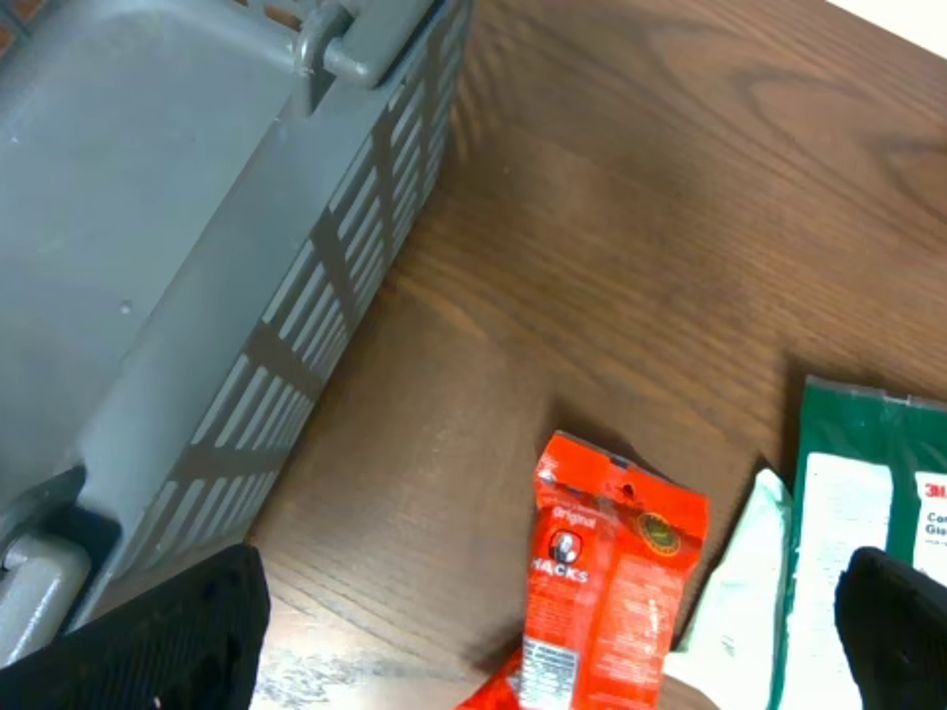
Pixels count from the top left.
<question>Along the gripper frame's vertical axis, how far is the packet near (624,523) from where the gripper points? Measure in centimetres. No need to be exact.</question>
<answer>17 cm down</answer>
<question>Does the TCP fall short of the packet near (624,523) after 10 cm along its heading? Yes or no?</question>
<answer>Yes</answer>
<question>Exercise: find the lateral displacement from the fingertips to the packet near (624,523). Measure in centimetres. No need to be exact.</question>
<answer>4 cm right</answer>
